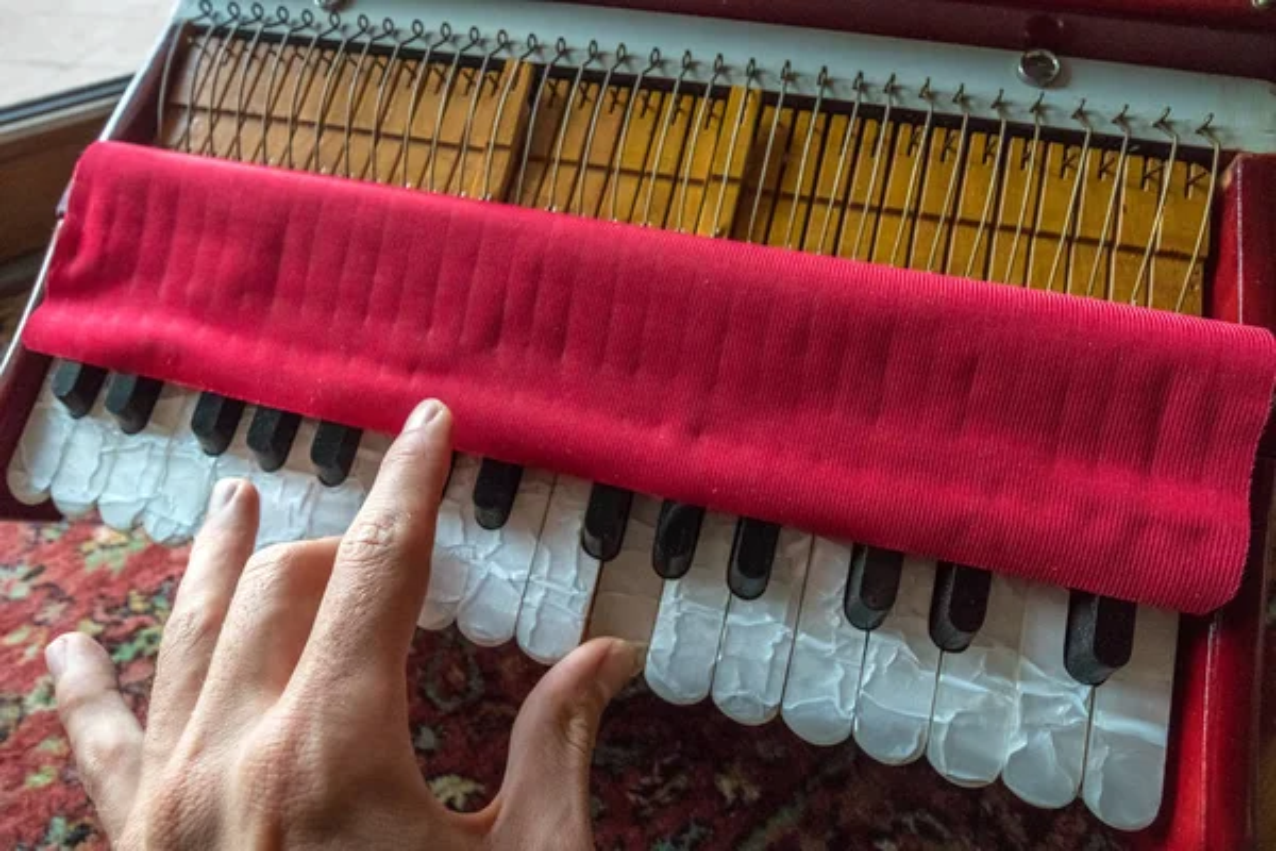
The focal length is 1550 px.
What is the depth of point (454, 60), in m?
0.490
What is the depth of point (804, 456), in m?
0.413
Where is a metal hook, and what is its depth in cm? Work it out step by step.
Location: (1160, 211)
Edges: (1136, 303), (1168, 107)
Size in the image = √((1168 − 1136)² + (303 − 107)²) = 199 px
Physical size ≈ 5.6 cm
Distance from the camera = focal length × physical size ÷ size in the image = 1550 × 5.6 ÷ 199 = 43.6 cm
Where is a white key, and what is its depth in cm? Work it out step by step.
Location: (1132, 728)
Edges: (1113, 826), (1157, 609)
Size in the image = √((1157 − 1113)² + (826 − 609)²) = 221 px
Physical size ≈ 5.8 cm
Distance from the camera = focal length × physical size ÷ size in the image = 1550 × 5.8 ÷ 221 = 40.7 cm
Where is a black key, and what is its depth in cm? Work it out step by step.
Location: (1098, 637)
Edges: (1087, 683), (1104, 598)
Size in the image = √((1104 − 1087)² + (683 − 598)²) = 87 px
Physical size ≈ 2.3 cm
Distance from the camera = focal length × physical size ÷ size in the image = 1550 × 2.3 ÷ 87 = 41.0 cm
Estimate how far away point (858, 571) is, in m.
0.419
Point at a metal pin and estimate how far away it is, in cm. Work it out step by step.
Location: (1204, 213)
Edges: (1181, 311), (1213, 113)
Size in the image = √((1213 − 1181)² + (311 − 113)²) = 201 px
Physical size ≈ 5.6 cm
Distance from the camera = focal length × physical size ÷ size in the image = 1550 × 5.6 ÷ 201 = 43.2 cm
